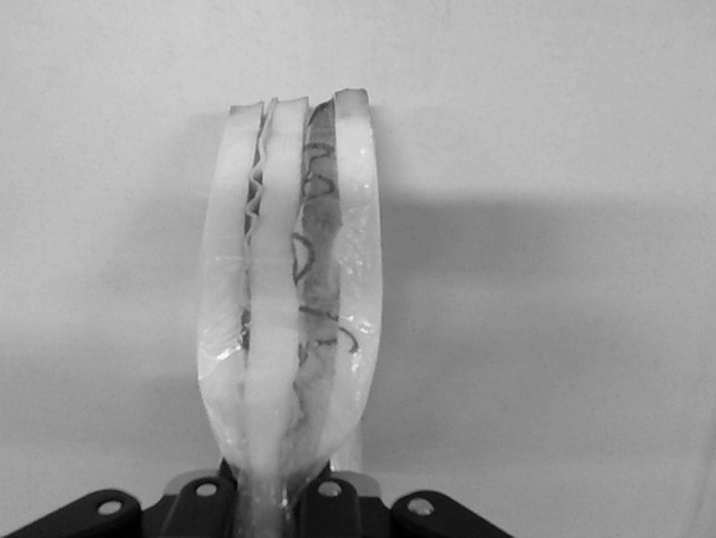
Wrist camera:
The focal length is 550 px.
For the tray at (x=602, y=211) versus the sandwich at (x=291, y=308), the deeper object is the tray.
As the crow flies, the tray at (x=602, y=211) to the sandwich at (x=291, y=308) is 5 inches.
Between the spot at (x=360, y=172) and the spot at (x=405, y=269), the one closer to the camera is the spot at (x=360, y=172).
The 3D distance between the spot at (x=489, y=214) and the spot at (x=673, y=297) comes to 3 inches.
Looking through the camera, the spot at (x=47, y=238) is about 8 inches away.
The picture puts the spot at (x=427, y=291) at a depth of 9 inches.
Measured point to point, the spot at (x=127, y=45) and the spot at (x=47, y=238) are 3 inches apart.
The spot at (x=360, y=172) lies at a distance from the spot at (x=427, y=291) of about 3 inches.
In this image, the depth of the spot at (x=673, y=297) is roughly 9 inches.
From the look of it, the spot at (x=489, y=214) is 8 inches from the camera.
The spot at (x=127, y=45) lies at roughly 7 inches from the camera.
